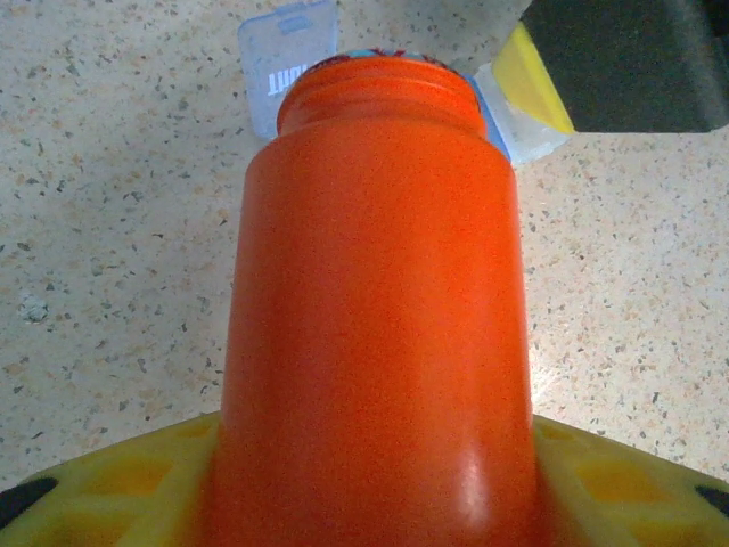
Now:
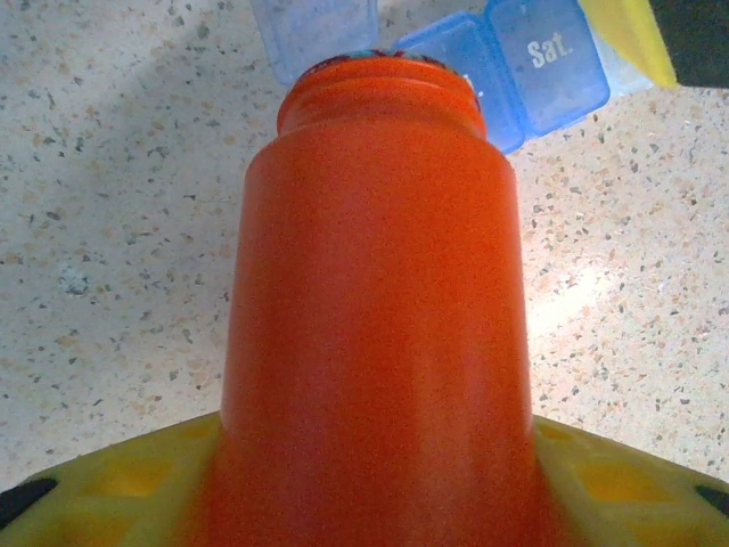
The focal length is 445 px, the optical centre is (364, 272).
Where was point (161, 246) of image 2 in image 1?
[125, 278]
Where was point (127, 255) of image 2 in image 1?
[91, 286]
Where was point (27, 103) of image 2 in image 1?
[18, 149]
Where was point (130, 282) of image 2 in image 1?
[90, 310]
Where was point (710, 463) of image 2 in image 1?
hidden
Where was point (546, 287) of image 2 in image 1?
hidden
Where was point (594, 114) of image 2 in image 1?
hidden
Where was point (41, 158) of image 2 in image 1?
[22, 196]
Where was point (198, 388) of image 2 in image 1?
[147, 419]
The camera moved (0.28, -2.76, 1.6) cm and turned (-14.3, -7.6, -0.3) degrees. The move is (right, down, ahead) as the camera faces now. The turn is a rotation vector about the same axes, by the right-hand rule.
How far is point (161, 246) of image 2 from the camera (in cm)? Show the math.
Match in image 1: (125, 278)
Lens distortion: small
Without the rotation = (125, 278) rotated by (14.3, 7.6, 0.3) degrees = (191, 167)
Parallax in y = 167 - 246 = -79 px
Pixels from centre = 167 - 272 = -105 px
Depth = (focal length * move down - pixels from centre * move ahead) / parallax = (445 * (-2.76) - (-105) * 1.6) / (-79) = (-1228.2 - (-168)) / (-79) = -1060.2 / (-79) = 13.4 cm
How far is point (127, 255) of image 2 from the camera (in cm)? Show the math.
Match in image 1: (91, 286)
Lens distortion: small
Without the rotation = (91, 286) rotated by (14.3, 7.6, 0.3) degrees = (162, 175)
Parallax in y = 175 - 255 = -80 px
Pixels from centre = 175 - 272 = -97 px
Depth = (focal length * move down - pixels from centre * move ahead) / parallax = (445 * (-2.76) - (-97) * 1.6) / (-80) = (-1228.2 - (-155.2)) / (-80) = -1073 / (-80) = 13.4 cm
